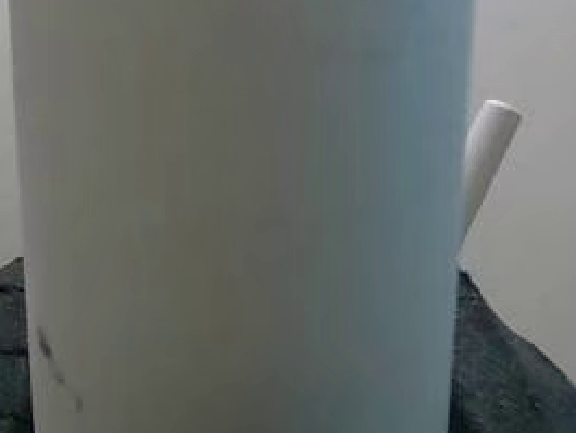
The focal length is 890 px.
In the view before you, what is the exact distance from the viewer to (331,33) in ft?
0.175

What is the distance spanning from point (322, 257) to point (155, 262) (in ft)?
0.034

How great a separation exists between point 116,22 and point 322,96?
0.044 feet

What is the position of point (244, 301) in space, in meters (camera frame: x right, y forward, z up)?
(-0.003, 0.055, -0.005)

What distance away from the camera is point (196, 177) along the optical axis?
0.053 metres

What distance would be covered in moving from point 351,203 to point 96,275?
0.016m

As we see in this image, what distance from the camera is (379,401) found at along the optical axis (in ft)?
0.195

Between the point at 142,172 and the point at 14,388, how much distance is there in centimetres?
2.5

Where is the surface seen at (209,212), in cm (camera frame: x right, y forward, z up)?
(-0.5, 5.3, 0.0)

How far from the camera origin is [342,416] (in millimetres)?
58

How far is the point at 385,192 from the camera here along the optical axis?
57mm

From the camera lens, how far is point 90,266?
0.055 meters

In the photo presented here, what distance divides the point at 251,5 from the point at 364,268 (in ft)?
0.058

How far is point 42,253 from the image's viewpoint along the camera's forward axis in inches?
2.27

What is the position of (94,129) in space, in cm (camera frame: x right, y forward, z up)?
(-1.2, 5.4, 0.5)

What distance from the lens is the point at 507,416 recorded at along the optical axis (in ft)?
0.226

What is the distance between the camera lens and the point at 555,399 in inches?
2.83
